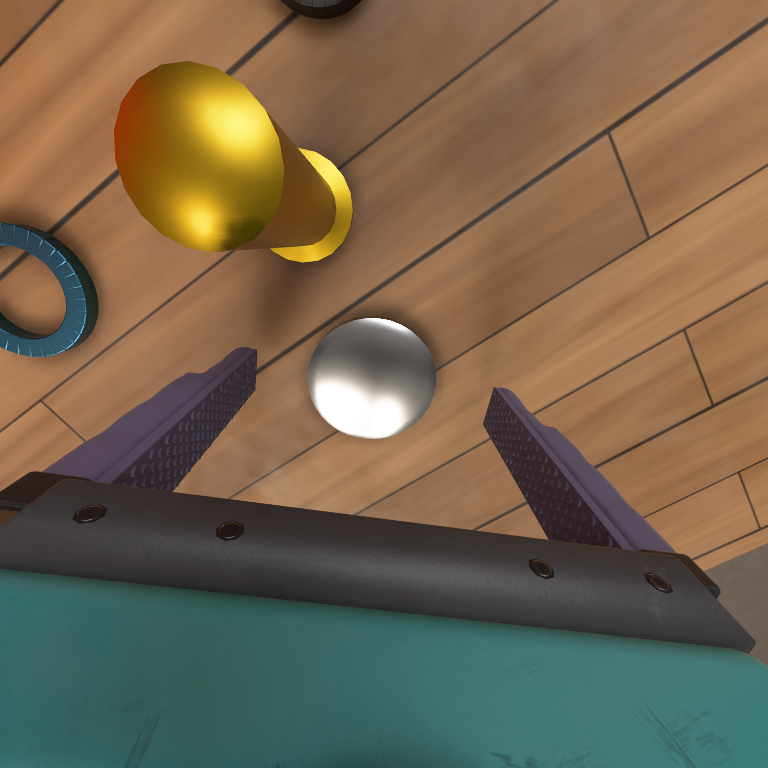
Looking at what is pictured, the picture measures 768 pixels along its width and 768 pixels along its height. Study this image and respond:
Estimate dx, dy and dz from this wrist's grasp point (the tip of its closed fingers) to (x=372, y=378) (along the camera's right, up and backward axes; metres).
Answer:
(-0.002, 0.006, -0.011)

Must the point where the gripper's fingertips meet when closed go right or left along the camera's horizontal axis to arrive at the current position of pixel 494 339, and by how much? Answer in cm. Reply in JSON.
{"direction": "right", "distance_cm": 7.0}

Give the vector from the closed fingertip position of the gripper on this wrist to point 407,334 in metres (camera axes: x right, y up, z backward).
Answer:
(0.018, 0.030, -0.004)

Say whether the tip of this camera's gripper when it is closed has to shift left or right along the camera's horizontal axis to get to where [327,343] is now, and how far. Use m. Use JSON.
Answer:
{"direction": "left", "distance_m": 0.027}

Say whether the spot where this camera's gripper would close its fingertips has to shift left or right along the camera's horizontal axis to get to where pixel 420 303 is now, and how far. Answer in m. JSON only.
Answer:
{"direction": "right", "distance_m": 0.026}

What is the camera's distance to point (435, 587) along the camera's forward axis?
6.4 cm

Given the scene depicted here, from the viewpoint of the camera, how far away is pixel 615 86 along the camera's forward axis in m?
0.180

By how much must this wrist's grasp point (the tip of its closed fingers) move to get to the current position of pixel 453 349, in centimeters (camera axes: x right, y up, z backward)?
(4.6, 2.3, -1.6)

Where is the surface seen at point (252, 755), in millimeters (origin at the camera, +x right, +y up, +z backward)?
(-14, -39, -39)

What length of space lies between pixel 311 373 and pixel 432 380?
0.071 meters

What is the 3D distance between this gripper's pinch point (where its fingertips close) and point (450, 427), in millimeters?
65

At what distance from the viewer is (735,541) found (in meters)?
0.281

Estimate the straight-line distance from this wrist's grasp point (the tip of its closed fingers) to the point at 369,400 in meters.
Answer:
0.018

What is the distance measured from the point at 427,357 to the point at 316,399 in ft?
0.230

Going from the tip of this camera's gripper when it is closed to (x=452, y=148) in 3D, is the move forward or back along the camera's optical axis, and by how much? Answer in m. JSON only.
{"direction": "back", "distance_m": 0.020}

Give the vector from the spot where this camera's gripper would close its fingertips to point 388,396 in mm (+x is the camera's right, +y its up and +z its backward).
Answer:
(8, -5, -16)

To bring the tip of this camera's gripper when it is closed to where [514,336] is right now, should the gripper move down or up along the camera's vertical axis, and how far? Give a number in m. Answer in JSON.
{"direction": "up", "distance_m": 0.031}

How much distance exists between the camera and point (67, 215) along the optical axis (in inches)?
7.70

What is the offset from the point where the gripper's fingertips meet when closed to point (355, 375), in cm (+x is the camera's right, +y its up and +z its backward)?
(-1.2, 0.7, -1.1)

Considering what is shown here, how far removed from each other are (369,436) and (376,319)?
0.073 metres
